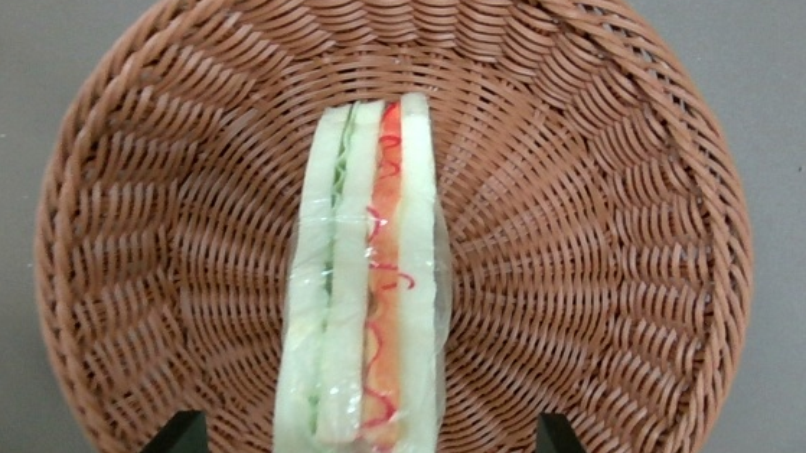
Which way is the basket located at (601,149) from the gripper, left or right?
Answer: To grasp the basket located at (601,149), the jaws have to slide right.
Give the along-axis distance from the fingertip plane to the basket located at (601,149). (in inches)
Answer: Looking down the gripper's axis, the fingertips are behind the basket located at (601,149) by 3.9 inches.
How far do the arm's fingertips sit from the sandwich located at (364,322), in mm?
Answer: The sandwich located at (364,322) lies roughly 31 millimeters from the fingertips.
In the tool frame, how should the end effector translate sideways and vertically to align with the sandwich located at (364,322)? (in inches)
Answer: Aligning the claw with the sandwich located at (364,322) in the tool frame takes 0.2 inches left and 1.0 inches up.
